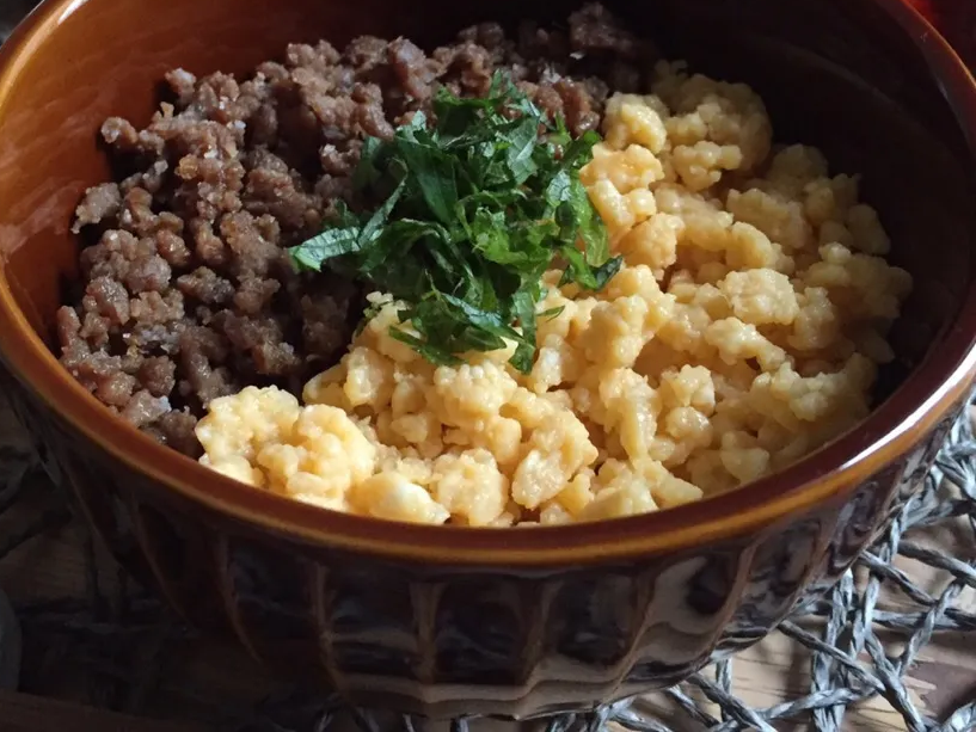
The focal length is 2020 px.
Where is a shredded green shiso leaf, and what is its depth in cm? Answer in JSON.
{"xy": [468, 223], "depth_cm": 31.2}
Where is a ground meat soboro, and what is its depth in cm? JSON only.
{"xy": [272, 195], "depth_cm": 32.9}
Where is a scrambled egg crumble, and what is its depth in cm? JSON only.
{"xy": [621, 356], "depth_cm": 29.9}
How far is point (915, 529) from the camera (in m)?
0.315
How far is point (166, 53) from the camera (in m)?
0.340
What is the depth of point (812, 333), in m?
0.304
